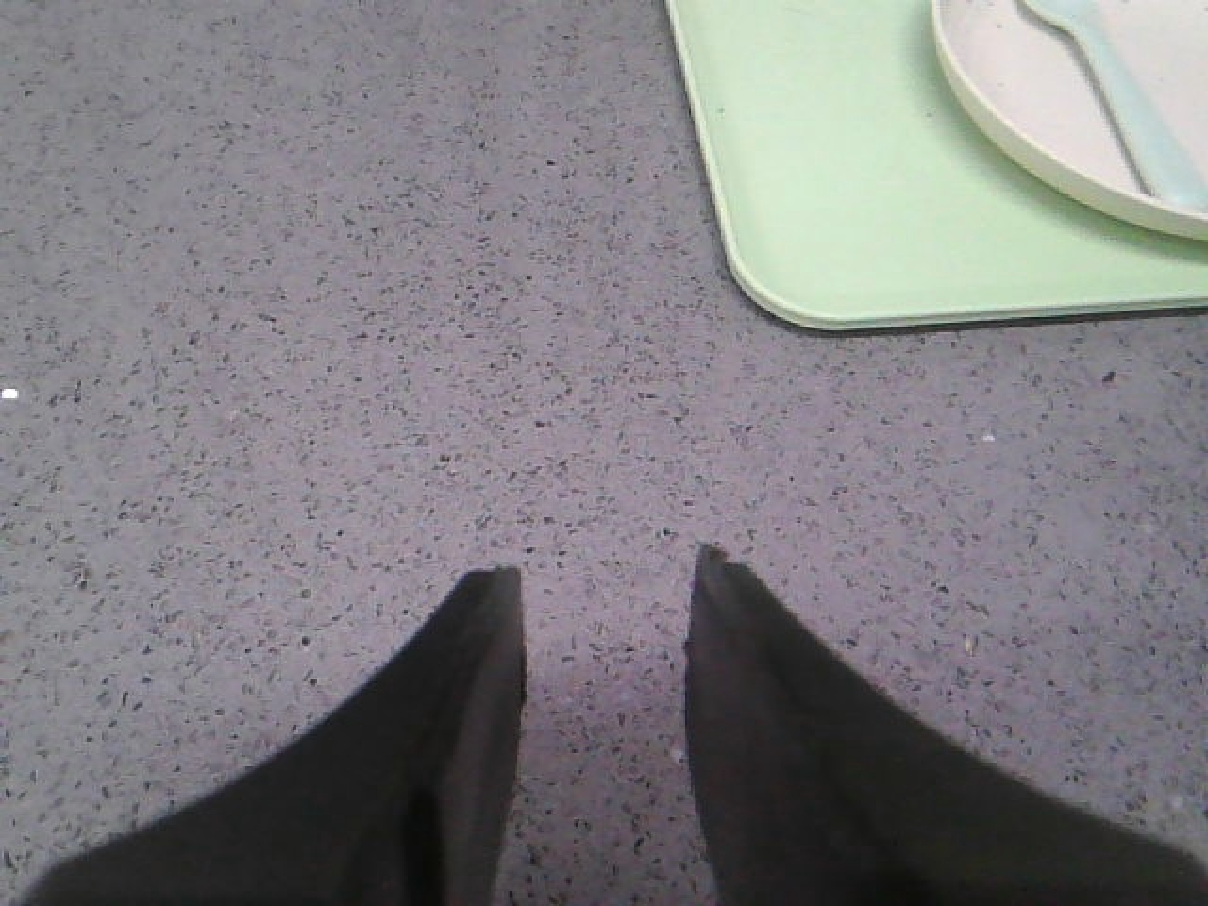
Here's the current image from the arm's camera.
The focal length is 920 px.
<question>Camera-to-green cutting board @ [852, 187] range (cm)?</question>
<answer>35.6 centimetres</answer>
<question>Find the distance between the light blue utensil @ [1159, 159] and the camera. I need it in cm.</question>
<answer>35.9 centimetres</answer>
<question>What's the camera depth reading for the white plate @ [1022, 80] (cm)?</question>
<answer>39.1 centimetres</answer>
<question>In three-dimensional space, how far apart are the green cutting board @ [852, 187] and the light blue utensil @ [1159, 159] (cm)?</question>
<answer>11.9 centimetres</answer>
